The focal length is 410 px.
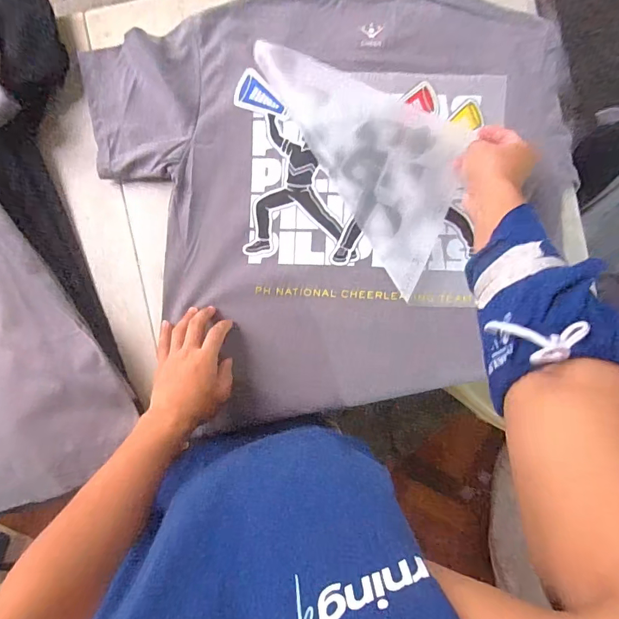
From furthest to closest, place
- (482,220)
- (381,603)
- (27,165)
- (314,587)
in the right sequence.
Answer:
(27,165) > (482,220) > (314,587) > (381,603)

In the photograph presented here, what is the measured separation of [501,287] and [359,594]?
0.292m

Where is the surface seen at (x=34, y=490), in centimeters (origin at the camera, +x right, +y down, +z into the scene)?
(-36.5, 24.2, 51.2)

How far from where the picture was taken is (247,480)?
353 mm

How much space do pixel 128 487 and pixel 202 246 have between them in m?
0.321

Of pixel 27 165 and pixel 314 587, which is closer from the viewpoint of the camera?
pixel 314 587

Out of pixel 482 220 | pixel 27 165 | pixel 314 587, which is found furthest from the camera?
pixel 27 165

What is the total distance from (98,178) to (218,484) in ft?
1.446

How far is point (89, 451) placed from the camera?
51.5cm

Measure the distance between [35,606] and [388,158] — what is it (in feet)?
1.926

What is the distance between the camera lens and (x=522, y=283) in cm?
36.4

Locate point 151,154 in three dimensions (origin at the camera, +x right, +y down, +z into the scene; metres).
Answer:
(-0.214, -0.207, 0.552)

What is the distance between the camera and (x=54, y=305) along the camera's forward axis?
50.8cm

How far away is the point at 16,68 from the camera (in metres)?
0.512

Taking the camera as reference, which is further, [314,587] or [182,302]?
[182,302]

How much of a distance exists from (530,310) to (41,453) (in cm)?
58.6

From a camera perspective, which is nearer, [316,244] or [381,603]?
[381,603]

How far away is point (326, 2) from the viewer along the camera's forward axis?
57.2 centimetres

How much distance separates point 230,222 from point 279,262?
8.6 centimetres

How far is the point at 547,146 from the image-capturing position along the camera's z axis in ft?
1.904

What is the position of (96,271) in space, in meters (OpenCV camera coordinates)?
(-0.296, -0.051, 0.556)

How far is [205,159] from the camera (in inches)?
22.10

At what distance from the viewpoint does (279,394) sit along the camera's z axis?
56.0 cm
